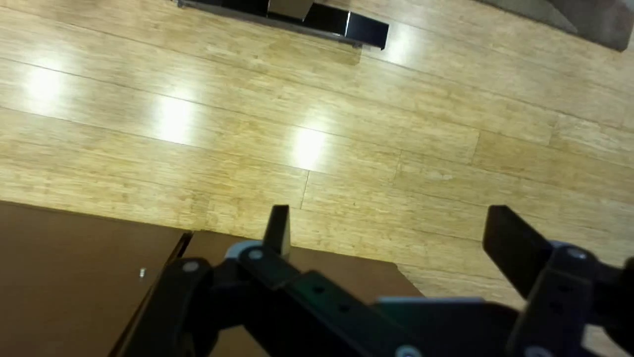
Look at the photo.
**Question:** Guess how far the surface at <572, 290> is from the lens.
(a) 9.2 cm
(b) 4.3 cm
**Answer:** a

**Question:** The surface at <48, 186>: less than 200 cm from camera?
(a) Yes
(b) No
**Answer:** a

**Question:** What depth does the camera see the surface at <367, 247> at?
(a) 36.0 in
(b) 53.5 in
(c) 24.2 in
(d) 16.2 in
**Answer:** b

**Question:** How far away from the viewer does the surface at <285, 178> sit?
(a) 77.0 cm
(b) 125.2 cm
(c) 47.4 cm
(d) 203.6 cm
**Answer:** b

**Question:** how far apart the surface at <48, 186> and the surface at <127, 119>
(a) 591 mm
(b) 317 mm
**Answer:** b

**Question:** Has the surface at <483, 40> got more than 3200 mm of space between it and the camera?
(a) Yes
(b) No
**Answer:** b

